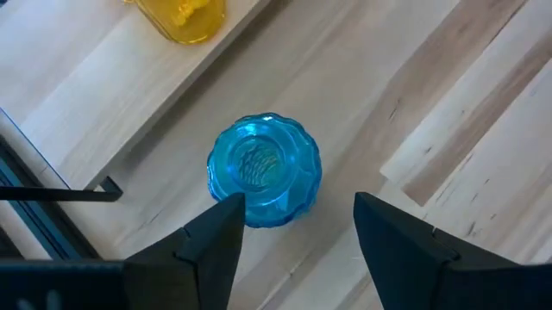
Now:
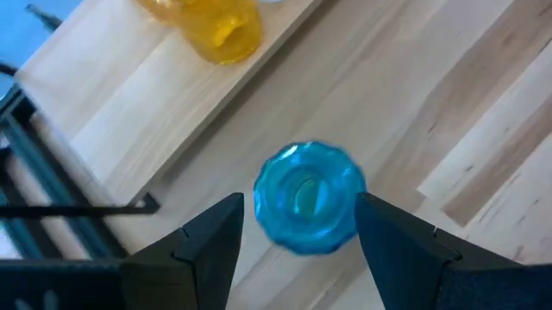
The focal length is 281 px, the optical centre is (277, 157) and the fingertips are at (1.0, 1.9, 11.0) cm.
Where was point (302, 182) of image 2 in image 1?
[255, 151]
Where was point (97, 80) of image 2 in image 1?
[50, 60]
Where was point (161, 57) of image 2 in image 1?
[122, 35]
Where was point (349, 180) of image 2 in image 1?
[303, 152]
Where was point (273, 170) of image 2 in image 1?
[227, 141]
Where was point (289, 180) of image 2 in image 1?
[240, 148]
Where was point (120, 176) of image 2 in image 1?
[76, 159]
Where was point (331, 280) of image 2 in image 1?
[297, 261]
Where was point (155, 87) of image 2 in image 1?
[116, 66]
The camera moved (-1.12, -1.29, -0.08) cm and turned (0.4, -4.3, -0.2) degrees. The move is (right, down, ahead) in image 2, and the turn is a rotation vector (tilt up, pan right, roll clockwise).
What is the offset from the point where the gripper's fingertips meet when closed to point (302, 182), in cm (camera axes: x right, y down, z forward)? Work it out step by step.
Match in image 1: (255, 151)
Lens distortion: small
Without the rotation = (255, 151) rotated by (-0.4, 4.3, 0.2) degrees = (276, 153)
Disparity in y = 153 - 182 = -29 px
Pixels from centre = 153 - 157 = -4 px
Depth = (focal length * move down - pixels from centre * move ahead) / disparity = (281 * (-1.29) - (-4) * (-0.08)) / (-29) = (-362.49 - 0.32) / (-29) = -362.81 / (-29) = 12.5 cm
Right of the camera = (x - centre x) * depth / focal length = (302 - 277) * 12.5 / 281 = 1.1 cm
Down from the camera = (y - centre y) * depth / focal length = (182 - 157) * 12.5 / 281 = 1.1 cm
Offset = (right, down, depth) - fingertips = (1.1, 1.1, 12.5) - (1.0, 1.9, 11.0) = (0.1, -0.8, 1.5) cm
Between the fingers? no
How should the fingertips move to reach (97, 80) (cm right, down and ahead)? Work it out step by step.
Match in image 1: (50, 60)
Lens distortion: small
Without the rotation = (50, 60) rotated by (-0.4, 4.3, 0.2) degrees = (84, 67)
Disparity in x = 84 - 97 = -13 px
Pixels from centre = 84 - 277 = -193 px
Depth = (focal length * move right - pixels from centre * move ahead) / disparity = (281 * (-1.12) - (-193) * (-0.08)) / (-13) = (-314.72 - 15.44) / (-13) = -330.16 / (-13) = 25.4 cm
Right of the camera: about -16.6 cm
Down from the camera: about -7.1 cm
Offset = (right, down, depth) - fingertips = (-16.6, -7.1, 25.4) - (1.0, 1.9, 11.0) = (-17.6, -9.0, 14.4) cm
Between the fingers? no
